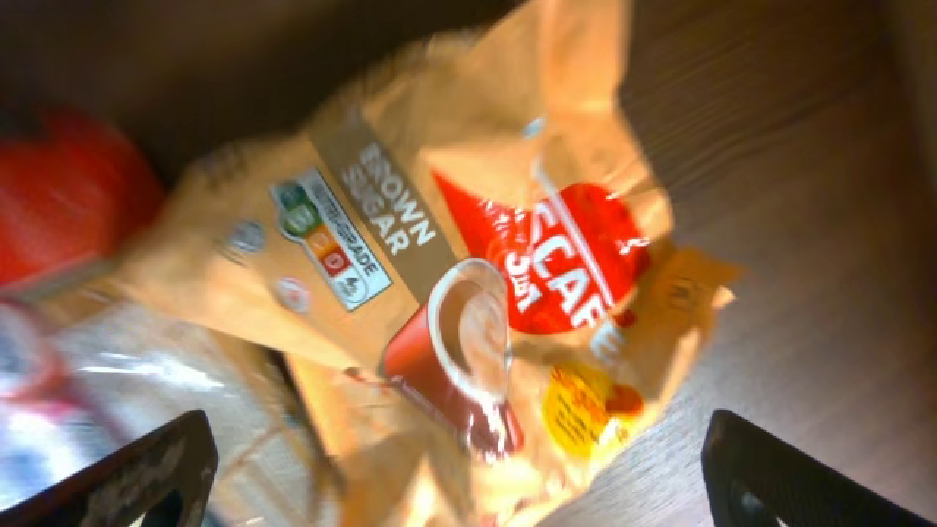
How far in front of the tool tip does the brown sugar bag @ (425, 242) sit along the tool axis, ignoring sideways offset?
7.6 centimeters

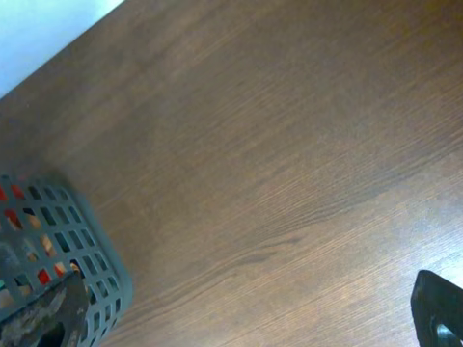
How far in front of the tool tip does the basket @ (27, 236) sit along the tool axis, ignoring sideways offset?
19.3 centimeters

